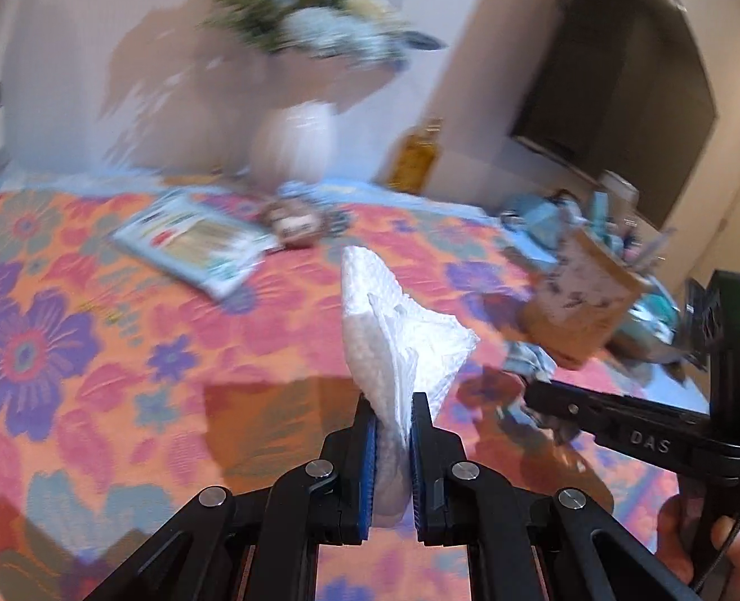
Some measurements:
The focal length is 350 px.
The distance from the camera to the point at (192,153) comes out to 15.0 in.
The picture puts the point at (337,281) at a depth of 11.3 in.
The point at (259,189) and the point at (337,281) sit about 6.1 in from each other.
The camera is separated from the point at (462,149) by 21.4 in.
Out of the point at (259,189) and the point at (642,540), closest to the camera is the point at (642,540).
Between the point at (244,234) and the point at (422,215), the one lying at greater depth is the point at (422,215).
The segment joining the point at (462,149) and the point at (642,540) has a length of 23.6 in.
